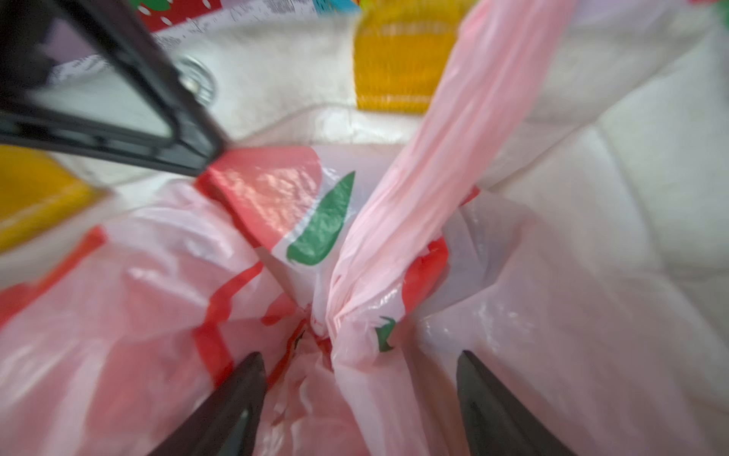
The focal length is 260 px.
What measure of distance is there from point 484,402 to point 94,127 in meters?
0.137

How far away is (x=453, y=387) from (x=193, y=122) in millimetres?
141

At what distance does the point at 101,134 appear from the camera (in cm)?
7.5

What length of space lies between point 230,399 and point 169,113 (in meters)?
0.081

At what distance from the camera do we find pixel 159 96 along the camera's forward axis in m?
0.075

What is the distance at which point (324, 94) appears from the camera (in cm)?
8.8

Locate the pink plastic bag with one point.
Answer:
(454,158)

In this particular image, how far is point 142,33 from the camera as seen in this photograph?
70 mm

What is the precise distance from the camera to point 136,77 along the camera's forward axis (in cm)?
7.2

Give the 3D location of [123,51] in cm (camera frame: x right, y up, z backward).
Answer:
(-6.3, 4.3, -6.8)

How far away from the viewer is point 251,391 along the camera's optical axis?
8.3 centimetres

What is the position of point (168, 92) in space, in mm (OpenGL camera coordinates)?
(-57, 36, -75)

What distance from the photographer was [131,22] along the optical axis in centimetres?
6.8

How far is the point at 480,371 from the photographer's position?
79mm
